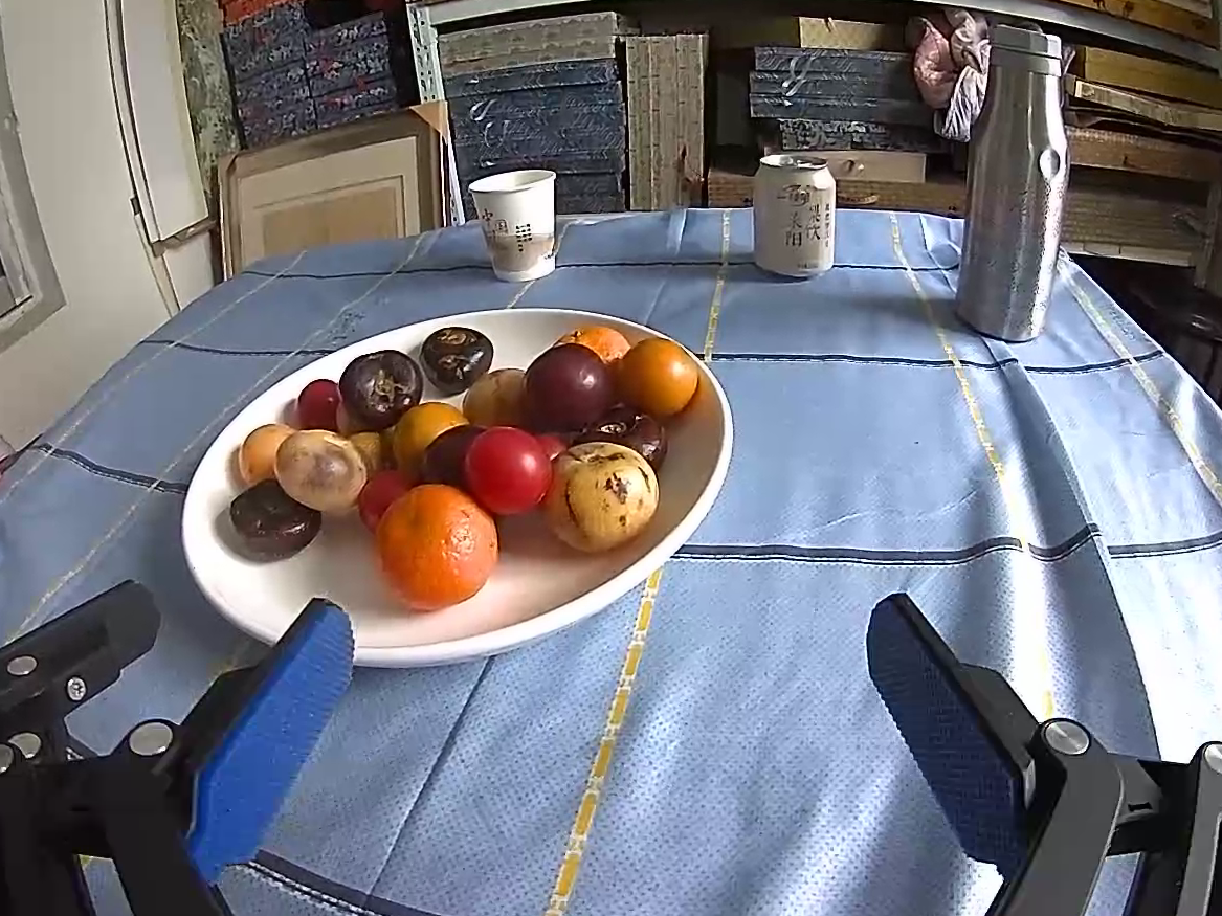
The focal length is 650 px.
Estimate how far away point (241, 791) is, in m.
0.07
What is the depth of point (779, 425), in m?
0.32
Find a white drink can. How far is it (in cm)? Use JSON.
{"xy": [793, 215], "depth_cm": 45.0}
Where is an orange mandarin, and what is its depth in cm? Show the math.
Position in the image: (438, 544)
Edges: (392, 504), (478, 591)
Apparent size = √((478 - 392)² + (591 - 504)²) = 122 px
True size ≈ 4.3 cm
Distance = focal length × true size / apparent size = 650 × 4.3 / 122 = 22.9 cm
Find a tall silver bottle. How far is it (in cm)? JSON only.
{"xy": [1015, 185], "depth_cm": 33.2}
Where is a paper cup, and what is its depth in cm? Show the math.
Position in the image: (512, 224)
Edges: (481, 227), (556, 223)
Apparent size = √((556 - 481)² + (227 - 223)²) = 75 px
True size ≈ 6.1 cm
Distance = focal length × true size / apparent size = 650 × 6.1 / 75 = 52.9 cm
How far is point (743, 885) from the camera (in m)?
0.14
